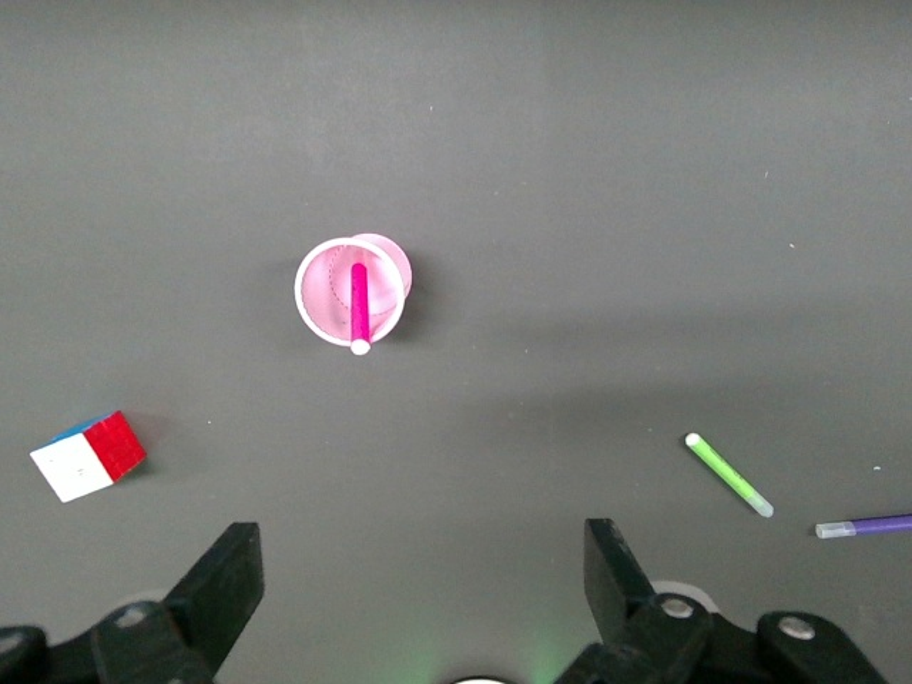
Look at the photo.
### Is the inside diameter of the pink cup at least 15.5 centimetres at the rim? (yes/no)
No.

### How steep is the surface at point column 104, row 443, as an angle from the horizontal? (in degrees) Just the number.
88

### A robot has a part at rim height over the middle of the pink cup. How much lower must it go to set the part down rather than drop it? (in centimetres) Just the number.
9.2

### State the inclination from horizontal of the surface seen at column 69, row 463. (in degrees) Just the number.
2

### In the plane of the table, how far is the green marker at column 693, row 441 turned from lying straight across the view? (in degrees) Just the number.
43

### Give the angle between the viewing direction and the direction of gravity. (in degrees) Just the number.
15

